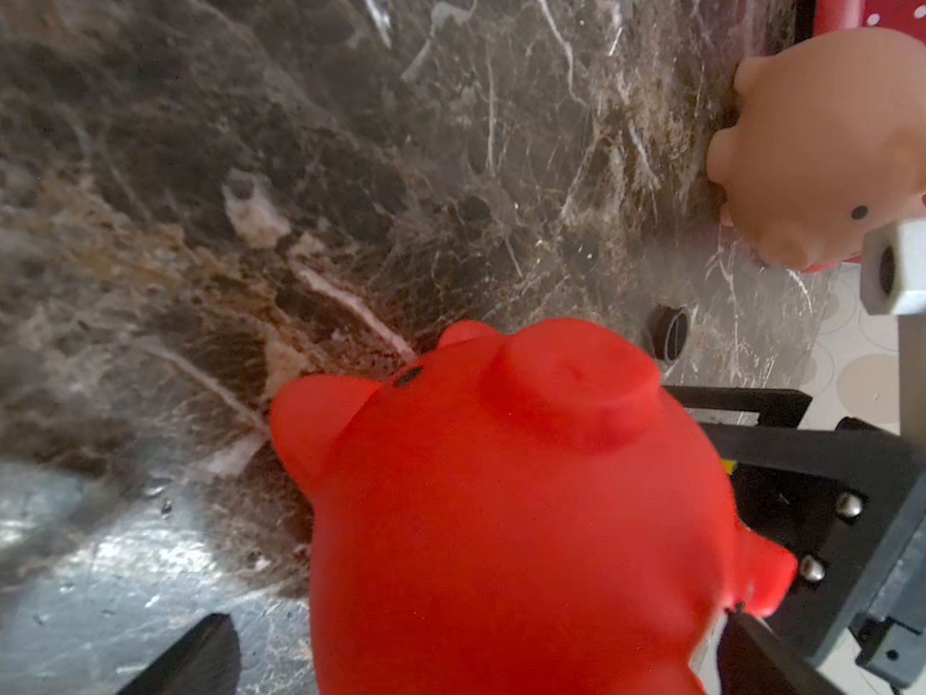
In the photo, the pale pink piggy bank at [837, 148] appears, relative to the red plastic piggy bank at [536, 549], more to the right.
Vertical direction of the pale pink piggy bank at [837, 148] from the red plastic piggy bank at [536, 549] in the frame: up
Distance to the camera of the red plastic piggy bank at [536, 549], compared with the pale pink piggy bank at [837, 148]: closer.
